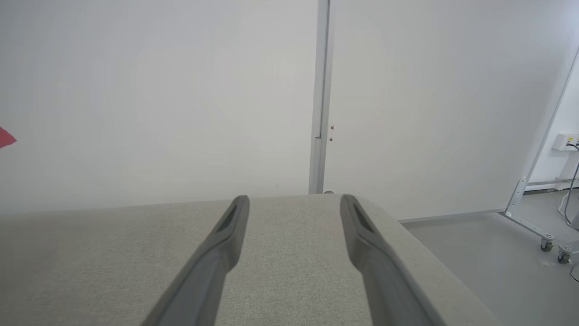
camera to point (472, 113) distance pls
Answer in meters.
That's 0.801 m.

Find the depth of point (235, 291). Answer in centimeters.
Looks like 27.1 cm.

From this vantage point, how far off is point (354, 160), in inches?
Roughly 29.9 in.

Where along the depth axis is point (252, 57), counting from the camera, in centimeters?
55.7 cm or so.

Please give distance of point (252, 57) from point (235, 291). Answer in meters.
They're about 0.508 m apart.

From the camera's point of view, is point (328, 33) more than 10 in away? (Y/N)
Y

